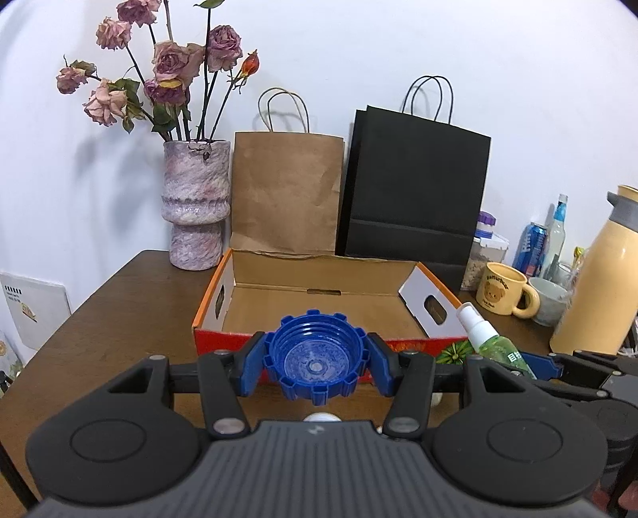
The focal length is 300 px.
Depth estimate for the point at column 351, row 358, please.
Estimated at 14.5 cm.

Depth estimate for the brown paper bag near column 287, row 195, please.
Estimated at 53.8 cm.

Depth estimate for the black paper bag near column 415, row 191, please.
Estimated at 50.1 cm.

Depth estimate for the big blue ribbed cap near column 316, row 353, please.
Estimated at 14.8 cm.

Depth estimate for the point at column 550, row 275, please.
Estimated at 63.2 cm.

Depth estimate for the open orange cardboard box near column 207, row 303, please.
Estimated at 31.7 cm.

